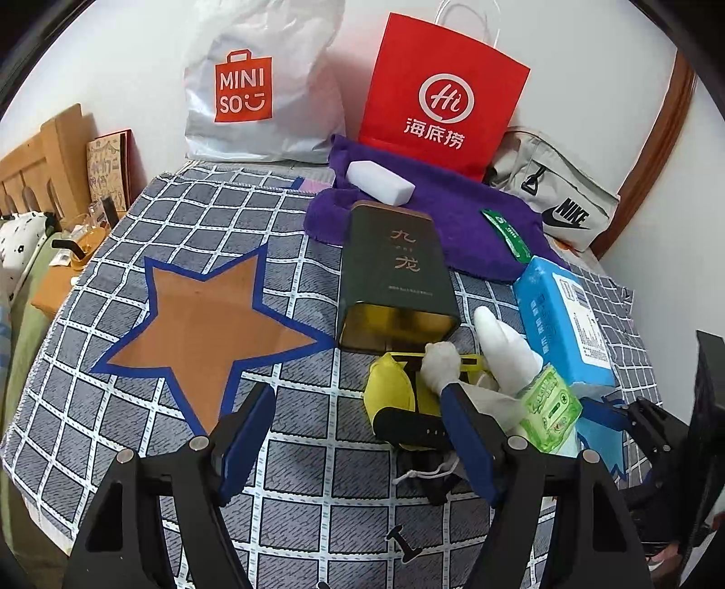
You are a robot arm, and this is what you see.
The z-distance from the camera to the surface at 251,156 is 337 mm.
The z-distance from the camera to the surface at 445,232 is 327 mm.
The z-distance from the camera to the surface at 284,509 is 136 mm.
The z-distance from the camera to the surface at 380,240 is 204 mm.
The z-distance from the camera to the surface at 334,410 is 182 mm.
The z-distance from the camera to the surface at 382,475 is 161 mm.
